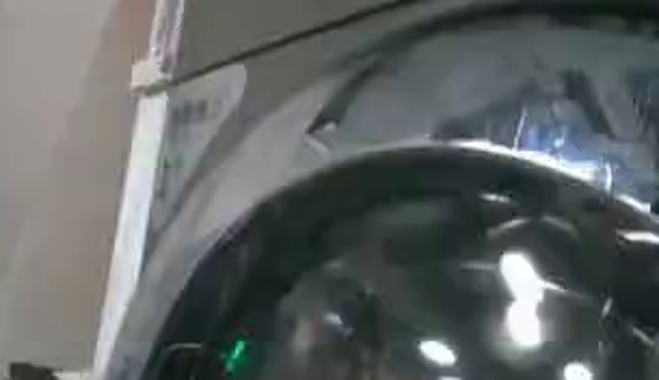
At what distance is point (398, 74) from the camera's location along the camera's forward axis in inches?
14.90

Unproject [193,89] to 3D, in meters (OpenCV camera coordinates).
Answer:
(-0.107, -0.078, 0.550)

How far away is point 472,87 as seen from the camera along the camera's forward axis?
346 millimetres

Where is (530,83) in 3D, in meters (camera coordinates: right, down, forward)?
(0.085, -0.045, 0.327)

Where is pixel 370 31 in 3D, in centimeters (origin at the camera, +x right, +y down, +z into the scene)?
(2.2, -9.1, 43.1)

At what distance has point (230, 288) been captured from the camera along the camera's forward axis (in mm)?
444

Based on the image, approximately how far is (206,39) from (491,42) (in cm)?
27.6

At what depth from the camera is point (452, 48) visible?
361mm

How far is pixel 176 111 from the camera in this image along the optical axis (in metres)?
0.565

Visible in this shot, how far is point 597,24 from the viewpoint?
1.042ft

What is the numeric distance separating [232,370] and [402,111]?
21.0 cm

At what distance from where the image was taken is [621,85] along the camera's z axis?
30.1 cm

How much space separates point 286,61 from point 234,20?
0.282ft

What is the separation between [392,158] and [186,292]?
0.543ft

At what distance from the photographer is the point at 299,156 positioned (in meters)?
0.402

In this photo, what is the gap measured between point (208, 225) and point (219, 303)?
0.170ft

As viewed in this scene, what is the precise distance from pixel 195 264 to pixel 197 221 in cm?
3.0

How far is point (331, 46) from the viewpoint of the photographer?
0.449 meters
